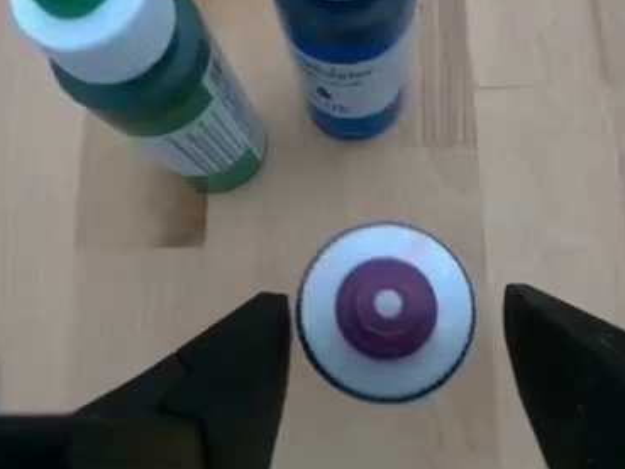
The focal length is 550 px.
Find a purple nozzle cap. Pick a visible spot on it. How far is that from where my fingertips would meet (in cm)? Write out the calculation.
Where the fingertips would meet: at (399, 305), depth: about 10.9 cm
Purple nozzle cap: at (387, 303), depth: about 7.8 cm
Forward = object depth - fingertip depth = 7.8 - 10.9 = -3.1 cm
Right of the fingertips: about -0.5 cm
Down from the fingertips: about -0.5 cm
Distance = sqrt(forward^2 + right^2 + down^2) = sqrt((-3.1)^2 + (-0.5)^2 + (-0.5)^2) = 3.2 cm
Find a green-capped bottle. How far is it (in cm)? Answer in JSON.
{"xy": [104, 14], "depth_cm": 9.9}
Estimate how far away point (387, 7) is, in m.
0.119
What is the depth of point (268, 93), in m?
0.197
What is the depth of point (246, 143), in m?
0.169
